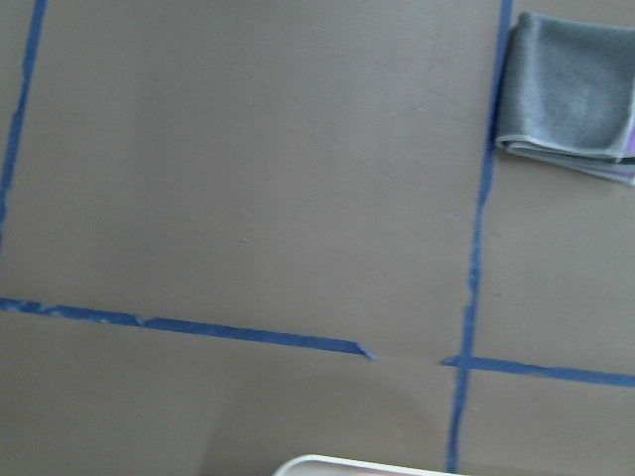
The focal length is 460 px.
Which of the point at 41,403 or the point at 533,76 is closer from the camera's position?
the point at 41,403

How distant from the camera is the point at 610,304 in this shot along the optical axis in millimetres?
396

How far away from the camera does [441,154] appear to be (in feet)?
1.308

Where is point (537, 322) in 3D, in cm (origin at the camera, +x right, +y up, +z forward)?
(18.7, -7.4, 39.3)

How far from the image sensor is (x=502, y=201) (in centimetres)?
39.8

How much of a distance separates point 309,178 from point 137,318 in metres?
0.186

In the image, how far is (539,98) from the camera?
0.400 meters

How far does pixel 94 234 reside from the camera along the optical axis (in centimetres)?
38.6

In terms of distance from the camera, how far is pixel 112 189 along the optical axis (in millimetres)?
388

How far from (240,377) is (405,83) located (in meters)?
0.289

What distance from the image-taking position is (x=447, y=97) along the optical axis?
40.3cm

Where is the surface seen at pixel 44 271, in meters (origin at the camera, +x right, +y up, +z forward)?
(-0.229, -0.029, 0.383)

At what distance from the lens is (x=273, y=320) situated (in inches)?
15.18

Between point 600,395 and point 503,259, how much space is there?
0.142m

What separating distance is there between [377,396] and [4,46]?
43.8 cm

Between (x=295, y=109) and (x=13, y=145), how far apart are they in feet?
0.792

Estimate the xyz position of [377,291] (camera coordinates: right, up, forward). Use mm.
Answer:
(50, -46, 390)

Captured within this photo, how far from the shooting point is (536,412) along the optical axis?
0.388m

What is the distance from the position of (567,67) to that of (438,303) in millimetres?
238
